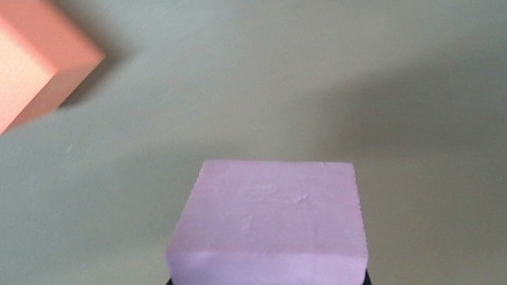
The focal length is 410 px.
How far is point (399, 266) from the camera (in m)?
0.362
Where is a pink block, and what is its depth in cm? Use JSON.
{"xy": [266, 255], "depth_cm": 12.2}
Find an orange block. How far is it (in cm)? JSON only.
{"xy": [27, 56], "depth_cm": 24.1}
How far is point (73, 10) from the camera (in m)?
0.289
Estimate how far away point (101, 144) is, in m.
0.324
